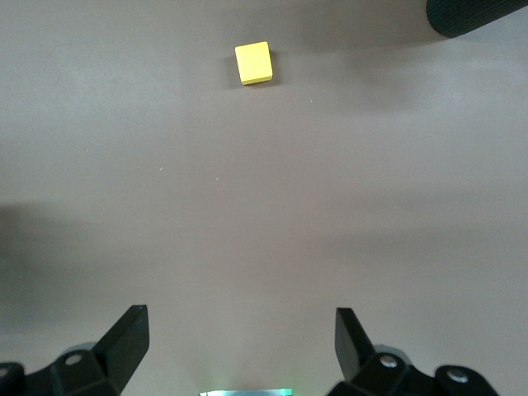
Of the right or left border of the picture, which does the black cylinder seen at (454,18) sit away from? left
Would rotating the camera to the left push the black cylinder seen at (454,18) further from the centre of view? yes
